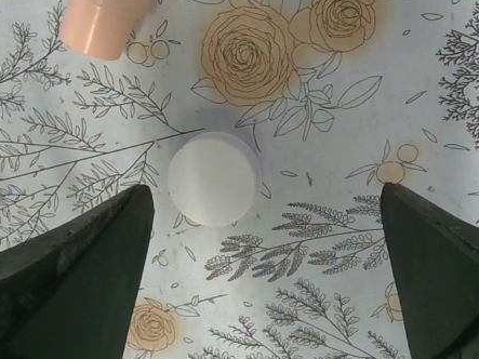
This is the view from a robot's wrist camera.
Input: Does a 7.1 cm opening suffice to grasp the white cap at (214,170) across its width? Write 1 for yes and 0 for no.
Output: 1
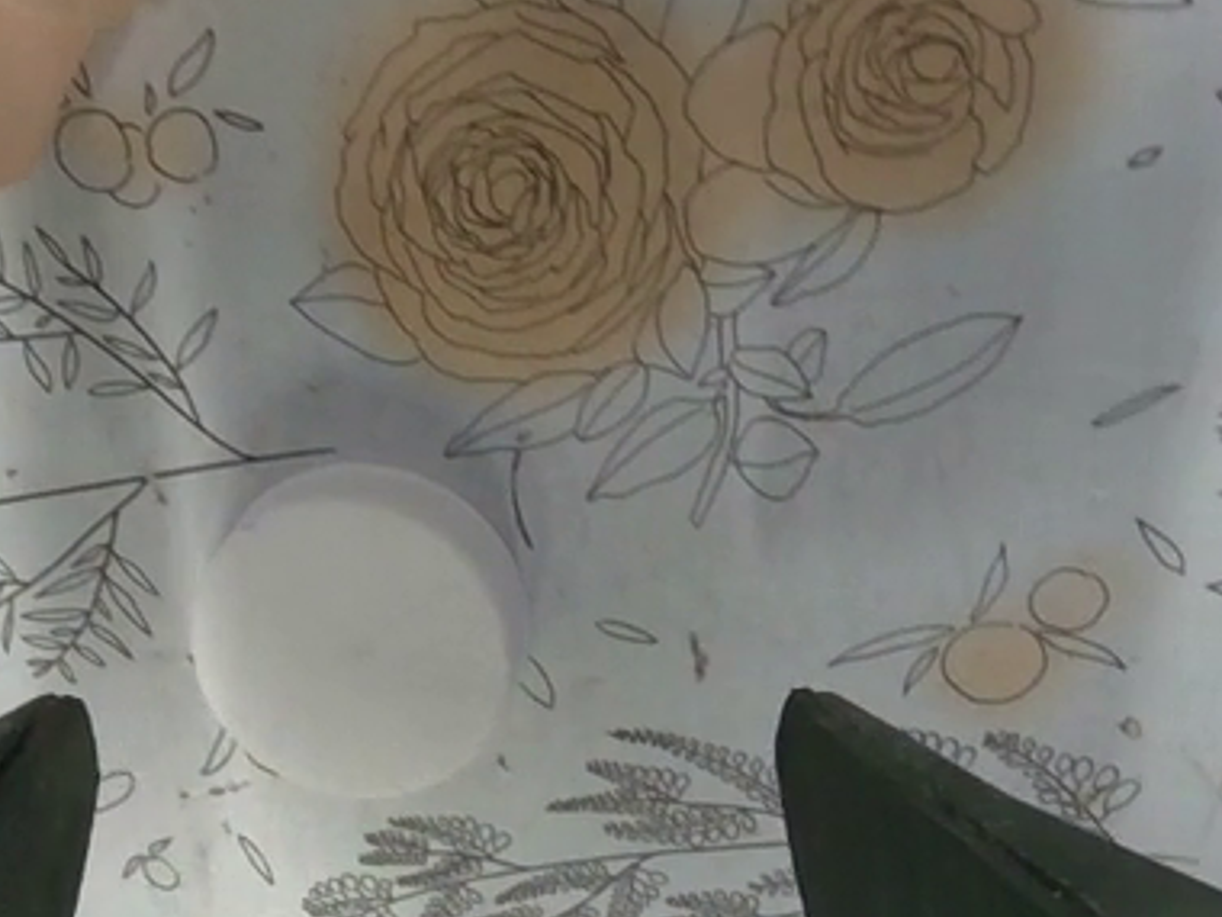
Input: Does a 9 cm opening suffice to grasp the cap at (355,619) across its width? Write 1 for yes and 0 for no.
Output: 1
